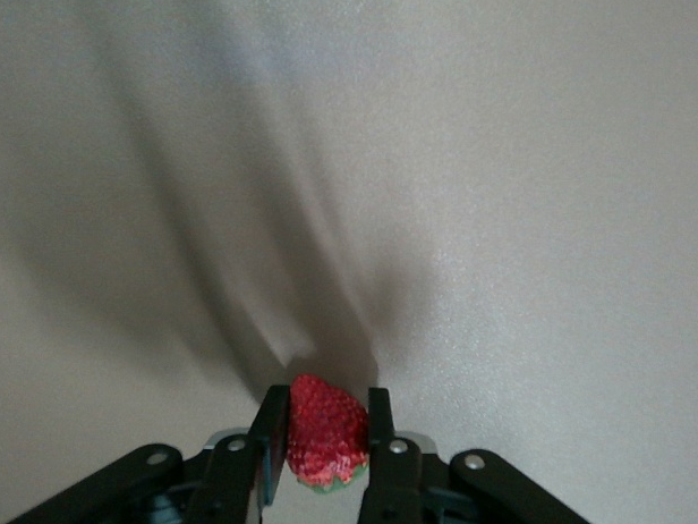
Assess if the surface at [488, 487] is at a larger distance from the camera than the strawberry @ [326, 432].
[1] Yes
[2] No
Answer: 2
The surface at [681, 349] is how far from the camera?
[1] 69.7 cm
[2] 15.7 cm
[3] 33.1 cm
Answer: 2
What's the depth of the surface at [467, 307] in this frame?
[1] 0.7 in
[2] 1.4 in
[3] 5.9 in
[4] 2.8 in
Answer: 3
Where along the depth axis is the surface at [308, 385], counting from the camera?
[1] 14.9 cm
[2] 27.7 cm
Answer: 1
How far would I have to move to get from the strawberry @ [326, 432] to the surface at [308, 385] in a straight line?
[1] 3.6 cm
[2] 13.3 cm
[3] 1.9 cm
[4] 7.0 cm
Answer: 3
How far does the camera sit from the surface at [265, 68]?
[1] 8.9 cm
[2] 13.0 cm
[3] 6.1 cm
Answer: 2
